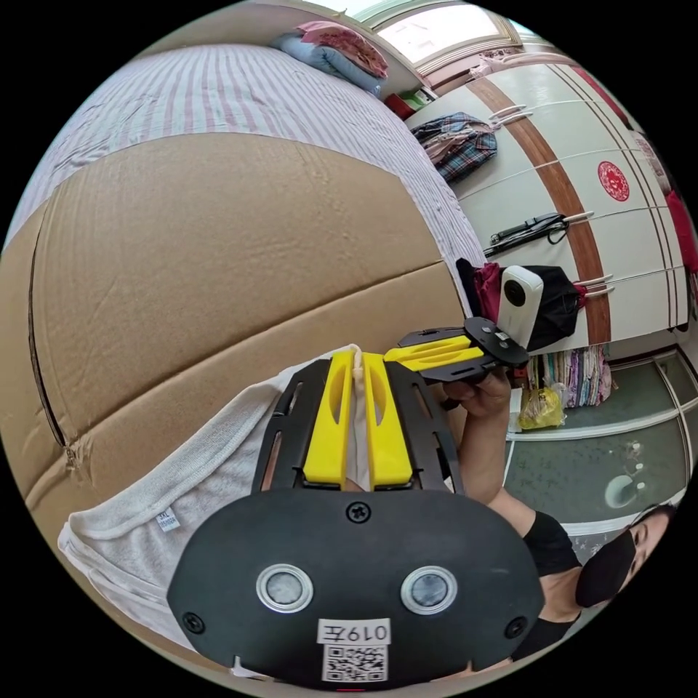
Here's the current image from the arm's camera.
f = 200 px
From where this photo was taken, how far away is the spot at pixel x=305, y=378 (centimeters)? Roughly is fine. 10 cm
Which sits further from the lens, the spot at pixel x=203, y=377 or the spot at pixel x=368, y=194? the spot at pixel x=368, y=194
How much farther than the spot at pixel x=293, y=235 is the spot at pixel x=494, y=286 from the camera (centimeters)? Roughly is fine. 54 cm
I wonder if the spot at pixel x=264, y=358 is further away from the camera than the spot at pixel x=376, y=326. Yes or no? no
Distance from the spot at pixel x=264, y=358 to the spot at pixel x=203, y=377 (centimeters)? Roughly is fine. 6 cm
